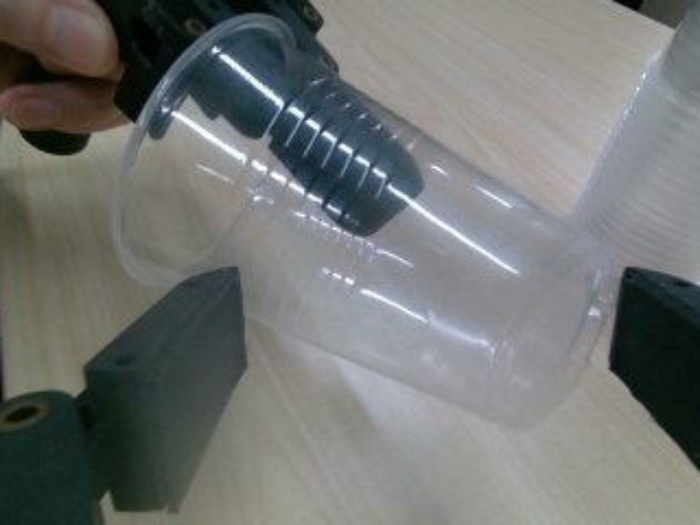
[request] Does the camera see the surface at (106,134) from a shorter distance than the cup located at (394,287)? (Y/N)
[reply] N.
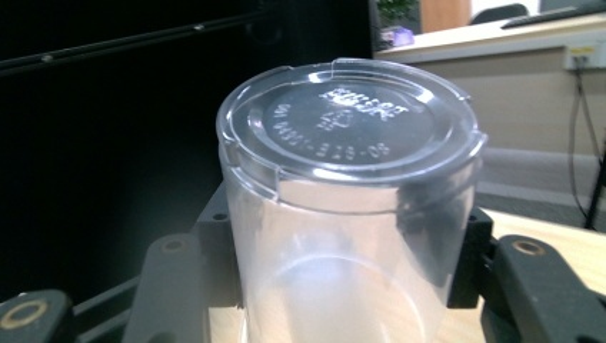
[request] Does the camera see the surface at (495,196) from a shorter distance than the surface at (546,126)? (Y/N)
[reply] N.
